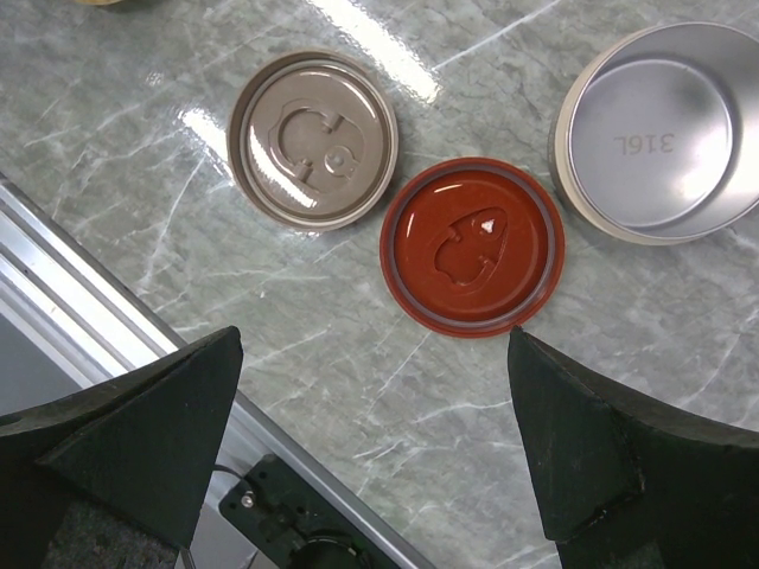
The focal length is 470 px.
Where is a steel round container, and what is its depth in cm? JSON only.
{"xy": [655, 148], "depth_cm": 28.2}
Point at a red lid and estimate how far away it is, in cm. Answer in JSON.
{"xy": [472, 231], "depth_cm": 31.0}
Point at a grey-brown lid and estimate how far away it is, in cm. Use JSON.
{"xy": [312, 136], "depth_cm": 31.6}
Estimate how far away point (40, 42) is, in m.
0.339
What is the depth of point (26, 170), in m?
0.359
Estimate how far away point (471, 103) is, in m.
0.302
